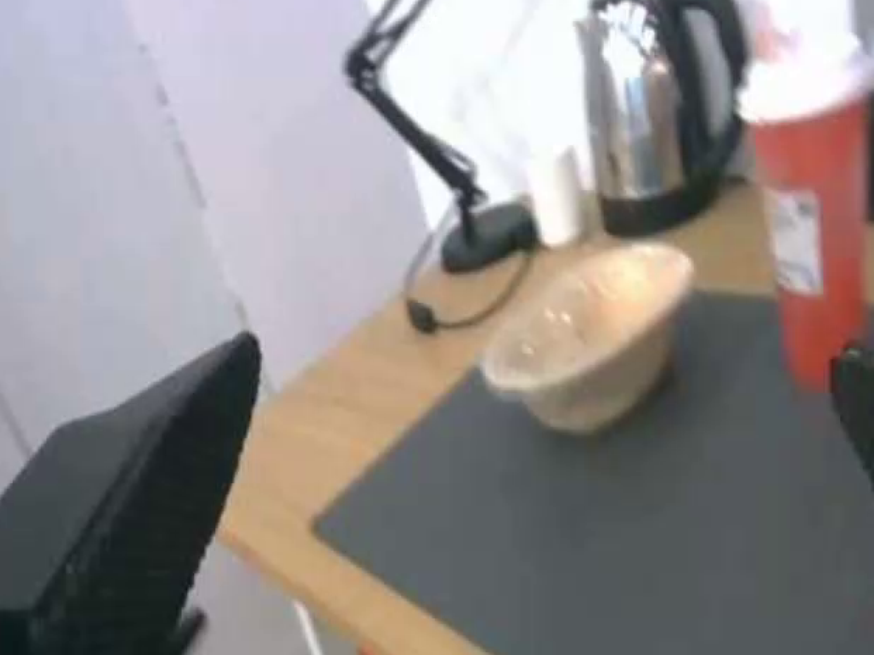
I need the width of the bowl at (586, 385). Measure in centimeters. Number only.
13.5
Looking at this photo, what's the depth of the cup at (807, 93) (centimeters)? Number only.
44.9
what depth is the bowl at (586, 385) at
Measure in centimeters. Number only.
54.4
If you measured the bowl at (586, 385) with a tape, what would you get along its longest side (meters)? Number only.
0.191
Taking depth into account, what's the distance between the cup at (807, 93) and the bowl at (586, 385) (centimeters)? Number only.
21.9
